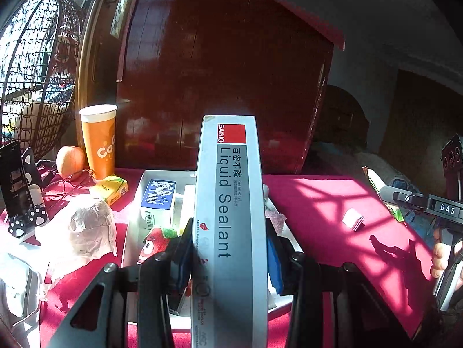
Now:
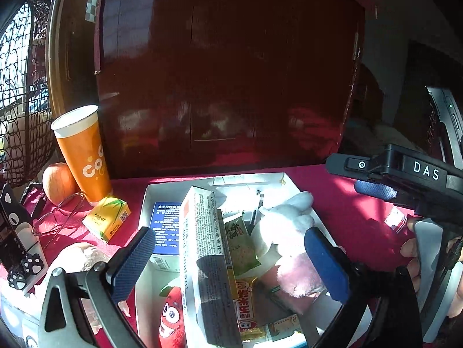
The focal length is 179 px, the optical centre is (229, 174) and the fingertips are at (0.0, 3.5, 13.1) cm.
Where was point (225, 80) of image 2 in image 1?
[213, 100]
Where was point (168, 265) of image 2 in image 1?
[155, 221]
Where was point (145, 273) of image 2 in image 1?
[135, 225]
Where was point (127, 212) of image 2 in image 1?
[126, 189]
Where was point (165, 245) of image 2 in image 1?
[155, 203]
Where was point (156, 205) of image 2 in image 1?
[151, 181]
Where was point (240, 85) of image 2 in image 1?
[223, 105]
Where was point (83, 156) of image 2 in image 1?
[101, 140]
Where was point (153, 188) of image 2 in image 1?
[149, 171]
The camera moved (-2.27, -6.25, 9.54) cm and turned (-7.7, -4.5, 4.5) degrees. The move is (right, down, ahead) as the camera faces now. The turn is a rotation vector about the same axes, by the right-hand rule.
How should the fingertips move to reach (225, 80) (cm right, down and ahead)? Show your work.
Same point in image 1: (213, 100)
Lens distortion: too large to triangulate
Depth ≈ 27.8 cm
Right of the camera ≈ -0.7 cm
Down from the camera ≈ -16.3 cm
From the fingertips = (right, down, depth) - fingertips = (-0.7, -16.3, 27.8) - (0.0, 3.5, 13.1) = (-0.7, -19.8, 14.7) cm
Between the fingers? no
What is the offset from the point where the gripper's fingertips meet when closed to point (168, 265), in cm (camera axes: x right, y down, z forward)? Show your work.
Same point in image 1: (155, 221)
Lens distortion: too large to triangulate
Depth ≈ 18.9 cm
Right of the camera ≈ -7.5 cm
Down from the camera ≈ 10.9 cm
From the fingertips = (right, down, depth) - fingertips = (-7.5, 10.9, 18.9) - (0.0, 3.5, 13.1) = (-7.5, 7.4, 5.8) cm
Between the fingers? no
